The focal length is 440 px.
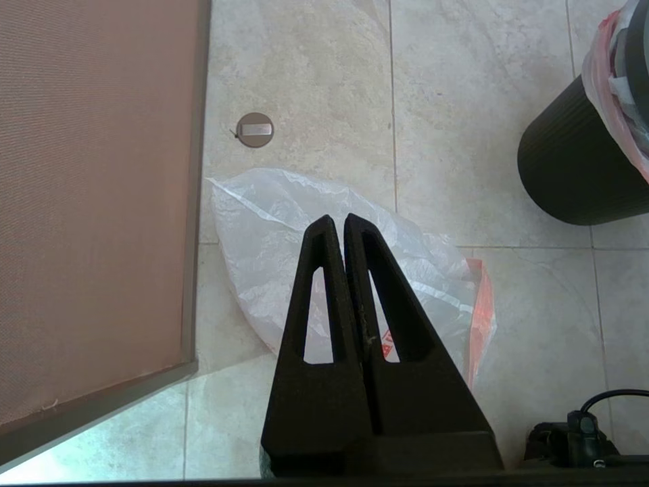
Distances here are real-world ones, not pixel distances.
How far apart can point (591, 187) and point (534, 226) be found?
0.422 feet

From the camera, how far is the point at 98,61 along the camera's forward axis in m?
0.353

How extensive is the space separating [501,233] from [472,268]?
0.109 meters

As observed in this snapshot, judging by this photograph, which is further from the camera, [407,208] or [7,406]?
[407,208]

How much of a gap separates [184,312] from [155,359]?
9.8 cm

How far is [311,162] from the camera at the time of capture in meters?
0.700

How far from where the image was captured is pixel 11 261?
0.257 m

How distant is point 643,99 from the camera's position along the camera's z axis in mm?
431

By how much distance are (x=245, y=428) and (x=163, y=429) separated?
0.114 meters

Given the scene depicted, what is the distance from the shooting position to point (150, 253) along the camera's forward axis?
46.4 centimetres

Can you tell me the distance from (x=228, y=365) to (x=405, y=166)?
1.332 ft

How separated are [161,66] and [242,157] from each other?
8.16 inches

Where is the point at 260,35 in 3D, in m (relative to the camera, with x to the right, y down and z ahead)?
(-0.109, -0.350, 0.742)

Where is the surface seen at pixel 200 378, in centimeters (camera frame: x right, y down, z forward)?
(-17.5, 18.8, 60.8)

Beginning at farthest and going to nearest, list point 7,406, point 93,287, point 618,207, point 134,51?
point 618,207 → point 134,51 → point 93,287 → point 7,406

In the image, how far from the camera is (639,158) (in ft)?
1.473

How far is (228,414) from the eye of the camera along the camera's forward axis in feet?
2.007

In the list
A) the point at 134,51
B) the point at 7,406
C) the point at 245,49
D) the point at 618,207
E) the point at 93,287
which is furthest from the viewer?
the point at 245,49

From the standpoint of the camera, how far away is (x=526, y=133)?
0.700m

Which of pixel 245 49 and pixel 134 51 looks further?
pixel 245 49

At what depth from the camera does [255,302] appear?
525 millimetres

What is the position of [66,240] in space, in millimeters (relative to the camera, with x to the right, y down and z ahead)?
(-188, -2, 312)

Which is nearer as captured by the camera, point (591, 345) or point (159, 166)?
point (159, 166)
